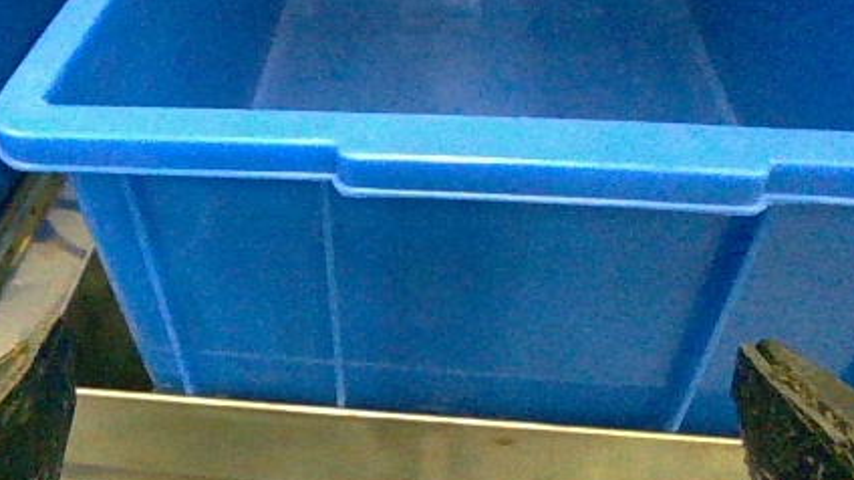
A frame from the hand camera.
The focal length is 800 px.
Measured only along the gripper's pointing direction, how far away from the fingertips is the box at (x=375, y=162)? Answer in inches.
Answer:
5.0 inches ahead.
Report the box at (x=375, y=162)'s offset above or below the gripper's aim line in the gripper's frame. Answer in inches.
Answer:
Shift 1.6 inches down.
